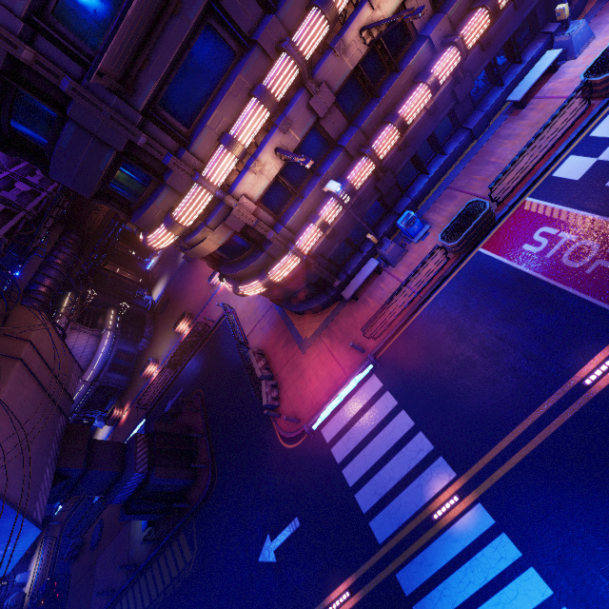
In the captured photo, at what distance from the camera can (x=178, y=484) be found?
18625 millimetres

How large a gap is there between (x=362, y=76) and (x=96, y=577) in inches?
1405

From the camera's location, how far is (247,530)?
15008 millimetres

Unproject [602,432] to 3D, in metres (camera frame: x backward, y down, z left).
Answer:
(-8.20, 3.45, -8.04)

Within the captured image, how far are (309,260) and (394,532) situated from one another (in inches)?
442

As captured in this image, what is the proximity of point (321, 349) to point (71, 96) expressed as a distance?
44.7 ft

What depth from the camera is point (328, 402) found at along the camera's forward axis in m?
14.6

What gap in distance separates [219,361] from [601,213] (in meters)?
22.7

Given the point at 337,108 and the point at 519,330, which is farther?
the point at 337,108

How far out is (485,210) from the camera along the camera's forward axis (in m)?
12.2

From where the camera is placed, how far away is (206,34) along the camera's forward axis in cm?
982

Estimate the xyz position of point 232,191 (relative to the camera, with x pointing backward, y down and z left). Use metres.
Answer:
(-11.92, -4.41, 2.81)

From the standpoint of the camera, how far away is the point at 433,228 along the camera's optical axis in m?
14.6

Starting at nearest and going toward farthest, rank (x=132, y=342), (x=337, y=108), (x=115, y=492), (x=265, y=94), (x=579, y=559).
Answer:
(x=579, y=559)
(x=265, y=94)
(x=337, y=108)
(x=115, y=492)
(x=132, y=342)

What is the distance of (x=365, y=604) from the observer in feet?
33.8

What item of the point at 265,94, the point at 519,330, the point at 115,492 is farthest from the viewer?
the point at 115,492

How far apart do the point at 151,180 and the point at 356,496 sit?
47.6 feet

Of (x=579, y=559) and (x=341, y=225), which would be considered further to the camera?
(x=341, y=225)

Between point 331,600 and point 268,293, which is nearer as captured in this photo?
point 331,600

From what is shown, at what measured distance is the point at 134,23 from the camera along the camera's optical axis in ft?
23.2

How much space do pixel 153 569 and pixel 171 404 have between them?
10.9 metres

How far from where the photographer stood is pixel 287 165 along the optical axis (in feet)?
42.4

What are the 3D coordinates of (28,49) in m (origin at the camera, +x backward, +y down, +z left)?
(-7.92, -6.62, 7.19)
